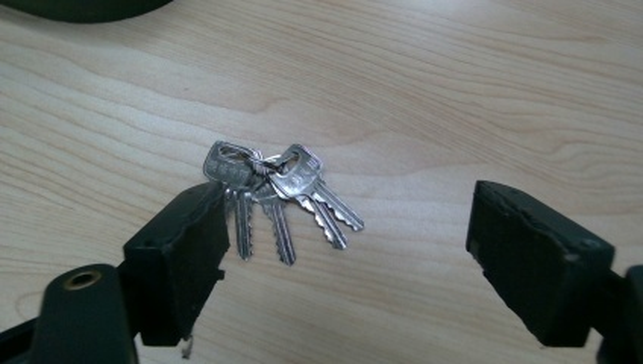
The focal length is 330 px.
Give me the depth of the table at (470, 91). 7.0 inches
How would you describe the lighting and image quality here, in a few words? Dim, slightly soft and grainy
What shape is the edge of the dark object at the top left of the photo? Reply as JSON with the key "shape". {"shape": "curved"}
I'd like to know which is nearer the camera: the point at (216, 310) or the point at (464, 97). The point at (216, 310)
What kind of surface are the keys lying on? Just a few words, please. A light wood-grain tabletop
